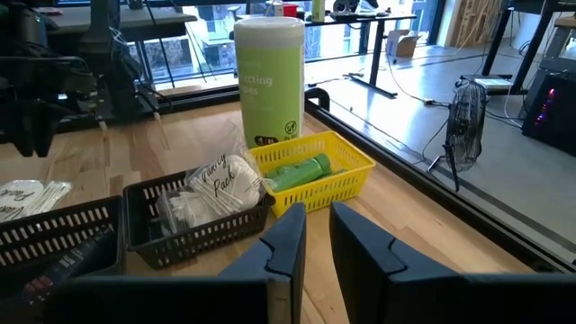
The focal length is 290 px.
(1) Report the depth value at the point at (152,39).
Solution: 1034 millimetres
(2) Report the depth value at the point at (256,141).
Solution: 490 millimetres
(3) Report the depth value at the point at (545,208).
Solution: 1685 millimetres
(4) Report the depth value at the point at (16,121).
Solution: 391 millimetres
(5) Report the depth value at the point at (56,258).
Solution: 324 millimetres
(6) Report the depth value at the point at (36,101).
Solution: 402 millimetres
